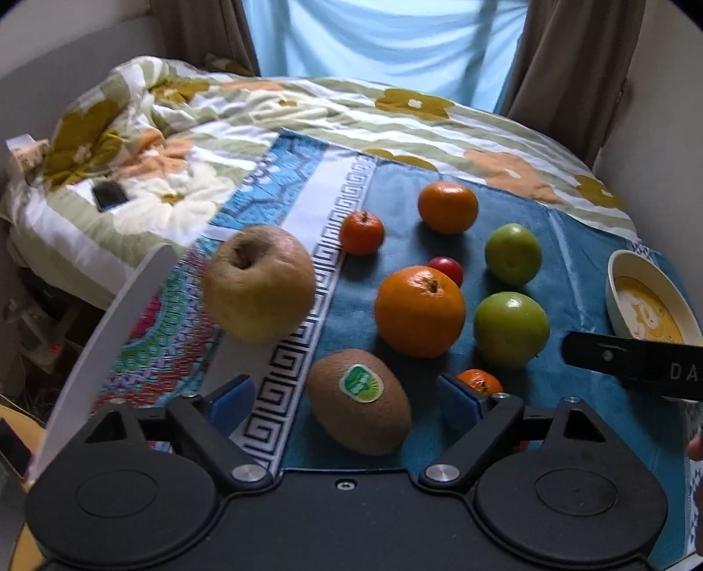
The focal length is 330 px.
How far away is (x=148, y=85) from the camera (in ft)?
2.338

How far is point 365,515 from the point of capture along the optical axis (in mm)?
51

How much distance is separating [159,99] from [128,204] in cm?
52.4

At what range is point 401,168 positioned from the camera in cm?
37.0

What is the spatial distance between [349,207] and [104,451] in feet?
0.960

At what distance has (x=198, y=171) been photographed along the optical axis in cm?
67.5

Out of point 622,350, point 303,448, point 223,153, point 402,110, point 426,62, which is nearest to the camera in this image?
point 622,350

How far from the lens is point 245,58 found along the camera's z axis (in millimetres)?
1210

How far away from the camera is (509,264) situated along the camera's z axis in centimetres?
24.7

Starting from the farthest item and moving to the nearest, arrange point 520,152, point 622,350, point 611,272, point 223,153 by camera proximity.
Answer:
1. point 520,152
2. point 223,153
3. point 611,272
4. point 622,350

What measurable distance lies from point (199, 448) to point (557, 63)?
161.0 centimetres

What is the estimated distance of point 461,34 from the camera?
1.035 m

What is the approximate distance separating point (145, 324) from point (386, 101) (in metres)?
1.122

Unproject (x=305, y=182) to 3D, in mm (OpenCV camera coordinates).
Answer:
(-43, -129, 330)

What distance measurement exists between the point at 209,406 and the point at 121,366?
0.129m

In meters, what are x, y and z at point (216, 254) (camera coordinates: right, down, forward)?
(-0.079, -0.031, 0.188)

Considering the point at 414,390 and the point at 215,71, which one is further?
the point at 215,71

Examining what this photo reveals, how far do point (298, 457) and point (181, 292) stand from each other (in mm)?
150

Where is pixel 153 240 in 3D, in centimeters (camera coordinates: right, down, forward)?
(-34.5, -11.6, 50.8)

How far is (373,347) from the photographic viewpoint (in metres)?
0.222

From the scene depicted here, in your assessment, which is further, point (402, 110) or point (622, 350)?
point (402, 110)

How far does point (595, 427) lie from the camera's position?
0.232 feet
